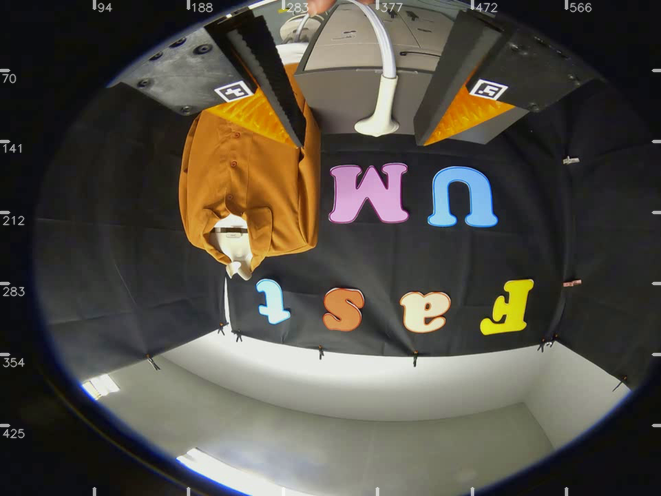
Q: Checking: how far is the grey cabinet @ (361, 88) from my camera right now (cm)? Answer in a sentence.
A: The grey cabinet @ (361, 88) sits about 37.0 centimetres away.
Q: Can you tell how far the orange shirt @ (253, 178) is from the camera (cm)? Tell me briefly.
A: 49.7 centimetres.
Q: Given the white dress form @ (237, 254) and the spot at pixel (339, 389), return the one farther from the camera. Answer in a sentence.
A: The spot at pixel (339, 389) is more distant.
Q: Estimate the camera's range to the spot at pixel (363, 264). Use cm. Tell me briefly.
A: About 103.4 centimetres.
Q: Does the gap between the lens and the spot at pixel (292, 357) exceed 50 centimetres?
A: Yes
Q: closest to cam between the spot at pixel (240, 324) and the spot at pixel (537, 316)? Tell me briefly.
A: Looks like the spot at pixel (537, 316).
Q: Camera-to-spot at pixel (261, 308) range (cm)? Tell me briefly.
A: 126.4 centimetres from the camera.
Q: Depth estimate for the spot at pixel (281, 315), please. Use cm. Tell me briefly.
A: Around 121.6 centimetres.
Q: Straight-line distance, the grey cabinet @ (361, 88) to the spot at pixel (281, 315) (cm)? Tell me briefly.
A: Somewhere around 123.5 centimetres.
